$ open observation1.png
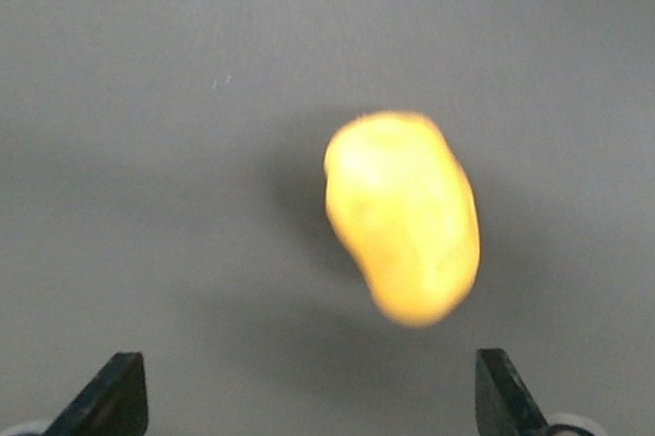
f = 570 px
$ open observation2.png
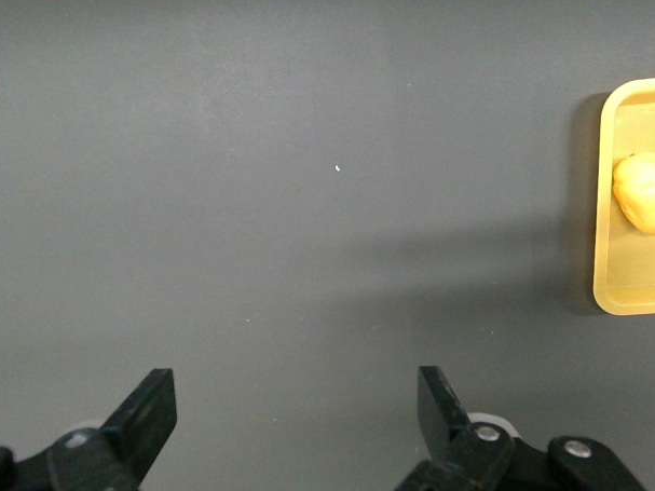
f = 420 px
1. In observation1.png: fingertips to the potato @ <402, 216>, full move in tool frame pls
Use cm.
3.1 to the right / 4.1 up / 6.0 forward
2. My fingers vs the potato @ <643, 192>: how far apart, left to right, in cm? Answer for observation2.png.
34.2 to the right
